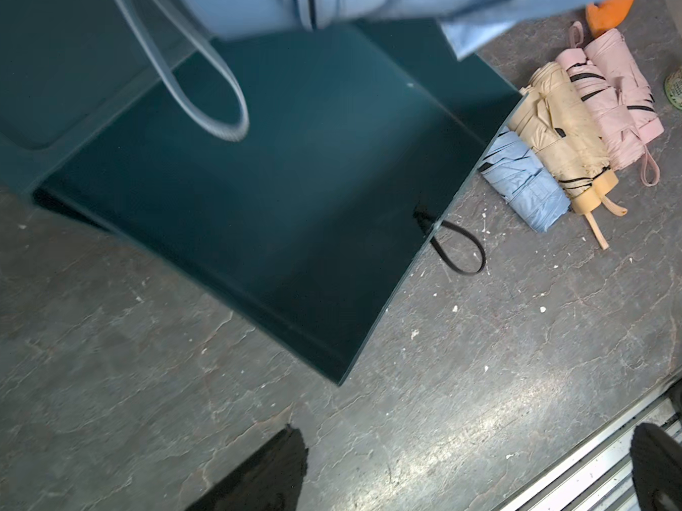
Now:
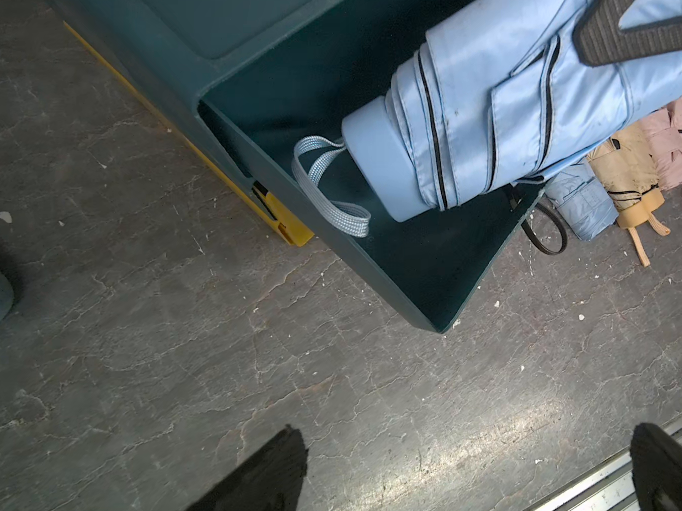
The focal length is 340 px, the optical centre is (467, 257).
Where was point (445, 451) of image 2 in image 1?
[414, 460]
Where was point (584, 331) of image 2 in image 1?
[547, 322]
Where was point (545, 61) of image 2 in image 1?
moved
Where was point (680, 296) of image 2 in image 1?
[642, 274]
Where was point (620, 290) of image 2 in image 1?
[580, 276]
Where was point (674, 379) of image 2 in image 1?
[640, 356]
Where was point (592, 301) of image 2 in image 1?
[553, 292]
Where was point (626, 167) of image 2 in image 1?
[574, 154]
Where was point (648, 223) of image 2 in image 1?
[603, 206]
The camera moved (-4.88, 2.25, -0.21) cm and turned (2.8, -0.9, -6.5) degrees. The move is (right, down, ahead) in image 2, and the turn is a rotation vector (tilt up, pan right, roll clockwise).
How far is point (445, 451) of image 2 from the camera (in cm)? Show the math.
In image 1: (414, 460)
Lens distortion: small, but non-square pixels can throw off triangulation
Depth ≈ 33.9 cm
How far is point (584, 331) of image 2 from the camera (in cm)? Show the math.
In image 1: (547, 322)
Lens distortion: small
With the camera's turn undone = (547, 322) rotated by (-2.8, 0.9, 6.5) degrees = (545, 349)
Disparity in x = 545 - 584 = -39 px
Pixels from centre = 545 - 467 = 78 px
Depth = (focal length * move right - pixels from centre * move ahead) / disparity = (340 * (-4.88) - 78 * (-0.21)) / (-39) = (-1659.2 - (-16.38)) / (-39) = -1642.82 / (-39) = 42.1 cm
